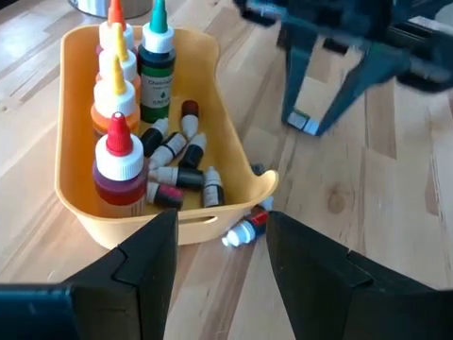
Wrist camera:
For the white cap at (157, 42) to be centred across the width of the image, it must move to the right.
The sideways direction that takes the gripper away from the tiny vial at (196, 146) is right.
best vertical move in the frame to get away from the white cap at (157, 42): down
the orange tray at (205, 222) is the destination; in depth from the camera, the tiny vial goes closer
